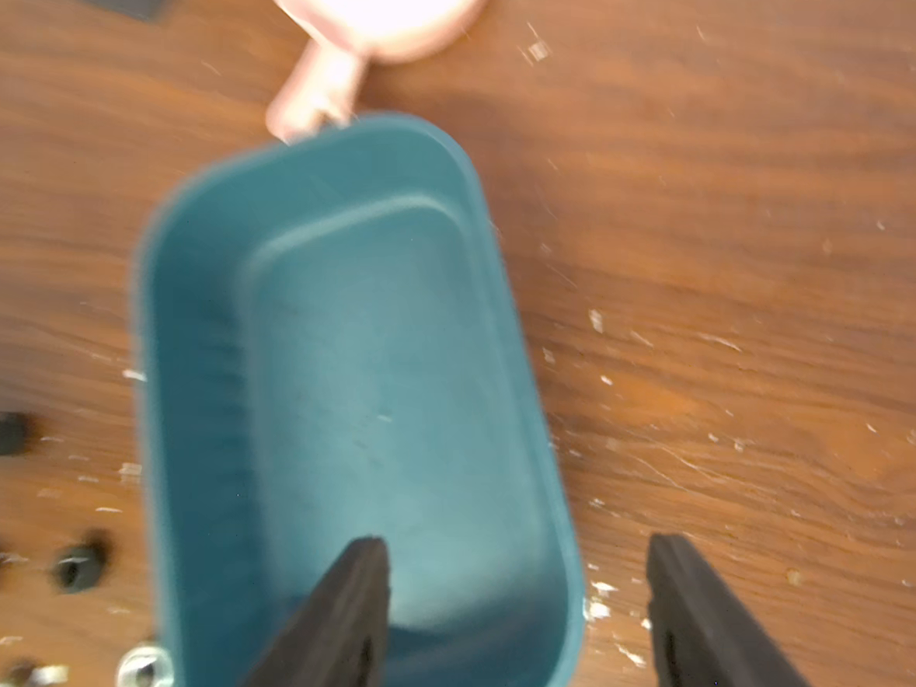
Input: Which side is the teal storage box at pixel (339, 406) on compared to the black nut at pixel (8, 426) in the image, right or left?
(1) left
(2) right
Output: (2) right
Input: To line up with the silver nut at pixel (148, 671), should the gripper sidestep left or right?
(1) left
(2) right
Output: (1) left
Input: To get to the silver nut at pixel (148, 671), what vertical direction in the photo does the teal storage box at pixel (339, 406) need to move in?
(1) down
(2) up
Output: (1) down
